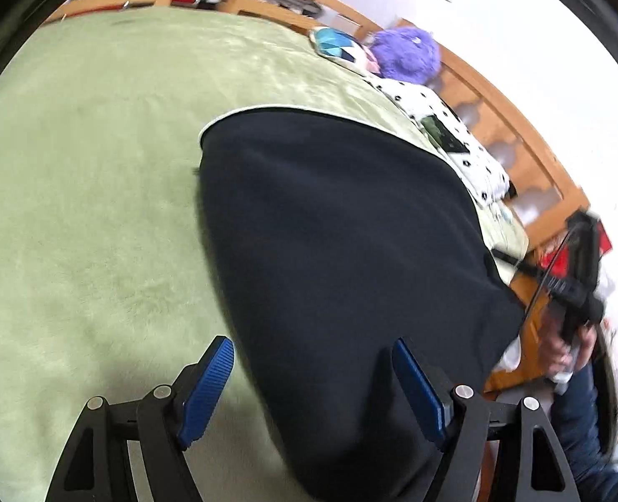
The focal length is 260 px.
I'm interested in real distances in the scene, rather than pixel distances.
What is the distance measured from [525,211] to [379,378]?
3.869ft

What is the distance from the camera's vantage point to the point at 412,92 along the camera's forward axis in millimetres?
827

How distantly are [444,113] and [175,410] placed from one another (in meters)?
1.23

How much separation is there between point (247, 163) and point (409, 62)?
119.6cm

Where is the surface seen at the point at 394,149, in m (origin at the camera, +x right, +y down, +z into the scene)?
(0.071, -0.087, 0.196)

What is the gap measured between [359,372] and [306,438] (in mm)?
43

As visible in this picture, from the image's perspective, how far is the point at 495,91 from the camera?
0.74 m

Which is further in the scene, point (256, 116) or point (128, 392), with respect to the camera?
point (256, 116)

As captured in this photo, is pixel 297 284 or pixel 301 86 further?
pixel 301 86

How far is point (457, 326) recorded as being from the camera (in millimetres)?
146

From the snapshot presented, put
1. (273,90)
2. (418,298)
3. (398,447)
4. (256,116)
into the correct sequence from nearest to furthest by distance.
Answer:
(398,447), (418,298), (256,116), (273,90)

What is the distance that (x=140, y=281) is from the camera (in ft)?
0.44

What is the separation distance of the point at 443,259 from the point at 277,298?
0.13m

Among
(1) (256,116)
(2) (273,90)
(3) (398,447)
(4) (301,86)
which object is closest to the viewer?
(3) (398,447)

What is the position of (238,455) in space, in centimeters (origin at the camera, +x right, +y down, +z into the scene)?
(-4.0, 11.4, 10.6)

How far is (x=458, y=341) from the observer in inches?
5.48

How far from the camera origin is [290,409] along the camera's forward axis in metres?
0.11

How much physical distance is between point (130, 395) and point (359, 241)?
161mm

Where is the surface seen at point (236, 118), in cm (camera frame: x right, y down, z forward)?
(-5.5, -10.2, 17.2)

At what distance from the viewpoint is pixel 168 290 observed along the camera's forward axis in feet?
0.46

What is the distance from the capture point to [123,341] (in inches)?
4.32

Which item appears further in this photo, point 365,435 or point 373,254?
point 373,254

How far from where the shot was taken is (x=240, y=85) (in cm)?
32.8
